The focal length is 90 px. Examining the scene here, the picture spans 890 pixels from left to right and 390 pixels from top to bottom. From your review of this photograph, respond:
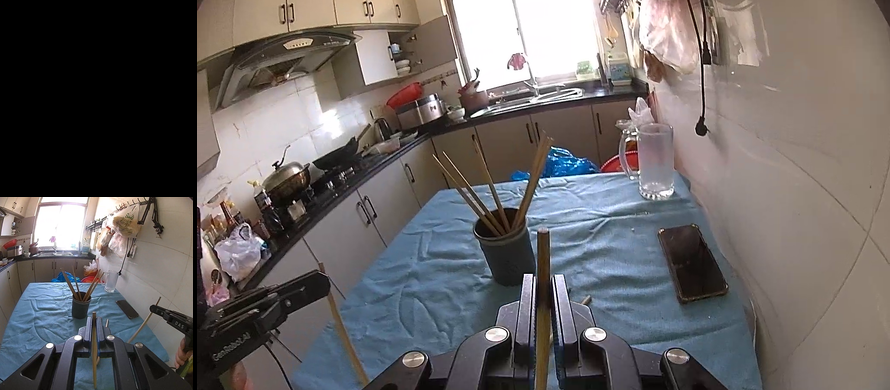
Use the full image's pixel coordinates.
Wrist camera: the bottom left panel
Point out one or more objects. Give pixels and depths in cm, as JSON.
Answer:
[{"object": "dark cup", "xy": [81, 307], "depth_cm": 36.6}]

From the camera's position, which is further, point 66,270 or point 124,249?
point 66,270

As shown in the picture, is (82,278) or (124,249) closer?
(124,249)

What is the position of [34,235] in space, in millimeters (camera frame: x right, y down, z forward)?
(-1372, -1290, 1363)

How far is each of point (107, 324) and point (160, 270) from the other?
47.5 centimetres

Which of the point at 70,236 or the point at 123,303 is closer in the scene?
the point at 123,303

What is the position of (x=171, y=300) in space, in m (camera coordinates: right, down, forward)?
(0.448, 0.039, 0.404)

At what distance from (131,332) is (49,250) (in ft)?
6.657

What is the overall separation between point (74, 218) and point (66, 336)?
222.9 cm

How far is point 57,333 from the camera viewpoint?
0.306m

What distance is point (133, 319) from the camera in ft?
1.511

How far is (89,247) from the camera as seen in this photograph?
1.768 m

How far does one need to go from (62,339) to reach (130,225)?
828 mm

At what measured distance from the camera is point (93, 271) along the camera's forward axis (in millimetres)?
1393

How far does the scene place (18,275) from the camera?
1.169 m

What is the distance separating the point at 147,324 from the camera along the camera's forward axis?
571 millimetres

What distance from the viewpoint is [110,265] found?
1.076 meters

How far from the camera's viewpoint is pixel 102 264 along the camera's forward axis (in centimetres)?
128.6
